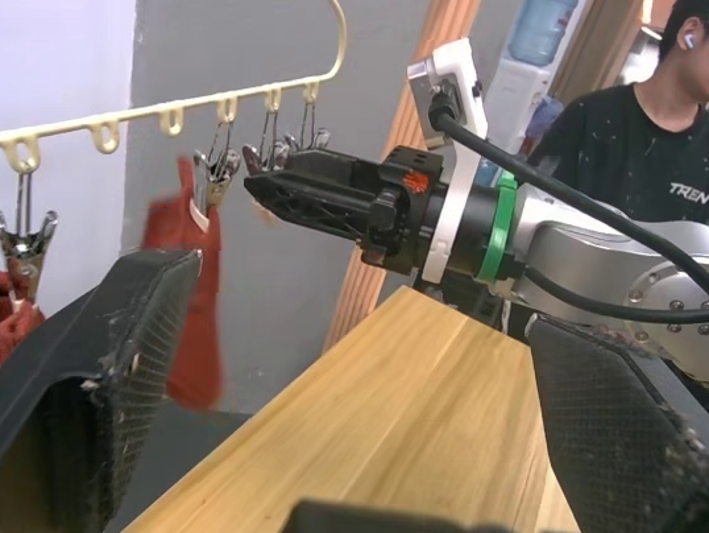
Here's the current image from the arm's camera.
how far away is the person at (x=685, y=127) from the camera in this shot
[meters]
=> 0.975
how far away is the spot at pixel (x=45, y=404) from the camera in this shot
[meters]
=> 0.059
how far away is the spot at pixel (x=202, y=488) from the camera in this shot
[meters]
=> 0.374
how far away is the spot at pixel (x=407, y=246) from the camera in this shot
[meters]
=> 0.264
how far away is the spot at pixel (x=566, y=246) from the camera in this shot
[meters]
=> 0.244
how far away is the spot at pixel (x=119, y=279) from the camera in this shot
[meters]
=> 0.076
